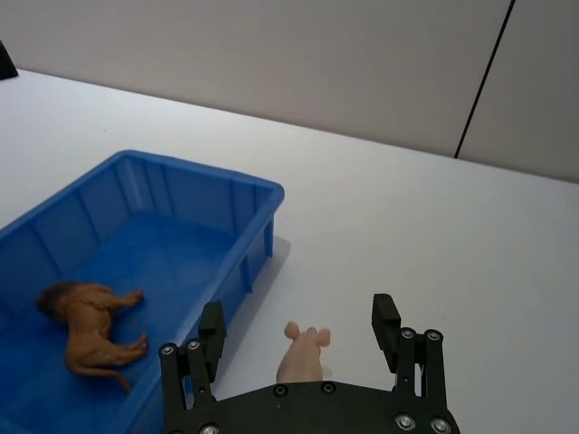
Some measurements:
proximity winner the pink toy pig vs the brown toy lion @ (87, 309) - the pink toy pig
